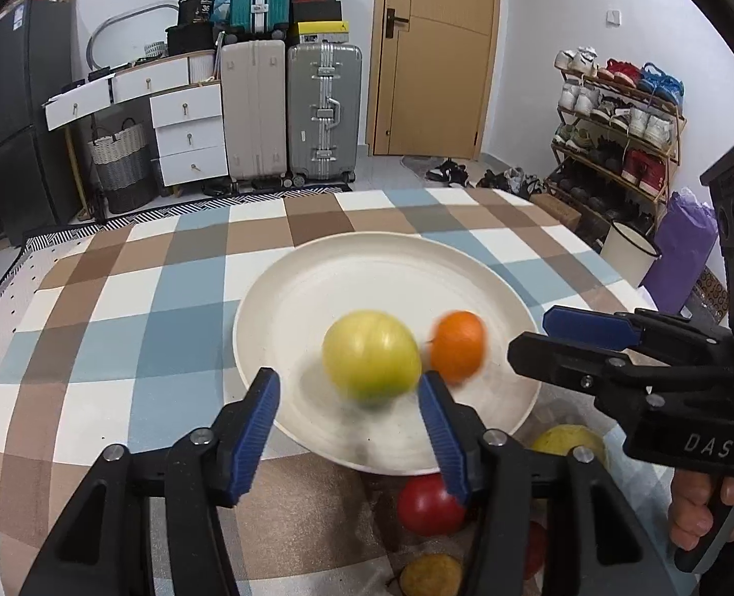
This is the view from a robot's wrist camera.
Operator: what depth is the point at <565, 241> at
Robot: 441 millimetres
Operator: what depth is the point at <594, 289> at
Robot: 348 millimetres
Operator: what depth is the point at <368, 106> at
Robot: 2158 millimetres
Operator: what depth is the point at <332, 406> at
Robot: 204 millimetres
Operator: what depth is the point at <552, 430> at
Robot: 159 millimetres
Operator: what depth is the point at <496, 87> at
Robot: 2203 millimetres
